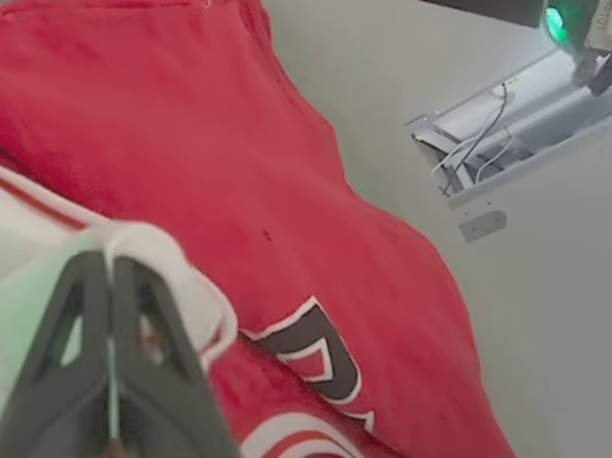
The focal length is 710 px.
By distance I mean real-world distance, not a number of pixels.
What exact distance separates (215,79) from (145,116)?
8.2 cm

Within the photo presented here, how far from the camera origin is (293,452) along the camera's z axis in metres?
0.24

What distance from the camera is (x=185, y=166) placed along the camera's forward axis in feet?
0.78

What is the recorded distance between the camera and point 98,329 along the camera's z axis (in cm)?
8.8

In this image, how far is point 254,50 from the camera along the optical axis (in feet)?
1.21

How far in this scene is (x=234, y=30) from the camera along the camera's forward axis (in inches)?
13.95

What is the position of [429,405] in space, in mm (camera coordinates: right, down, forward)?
(47, 71, 316)

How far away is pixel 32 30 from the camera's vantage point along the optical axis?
21.2 centimetres

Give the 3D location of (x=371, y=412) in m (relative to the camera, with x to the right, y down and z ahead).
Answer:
(0.022, 0.068, 0.285)

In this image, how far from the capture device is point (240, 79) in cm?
33.6

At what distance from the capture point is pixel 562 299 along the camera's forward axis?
53.92 inches

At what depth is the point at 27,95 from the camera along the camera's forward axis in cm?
18.6

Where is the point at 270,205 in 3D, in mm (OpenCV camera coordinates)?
(-14, -9, 275)
